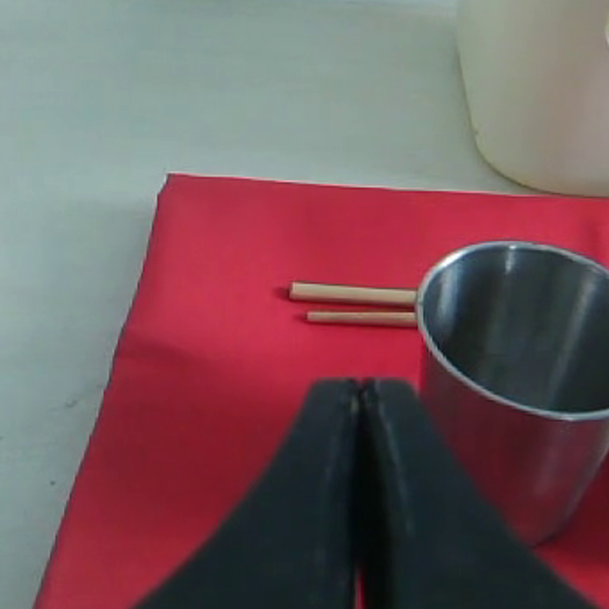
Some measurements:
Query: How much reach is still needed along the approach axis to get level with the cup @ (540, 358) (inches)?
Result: 7.0 inches.
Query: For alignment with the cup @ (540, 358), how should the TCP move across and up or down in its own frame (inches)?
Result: Right 2.5 inches, then down 3.5 inches.
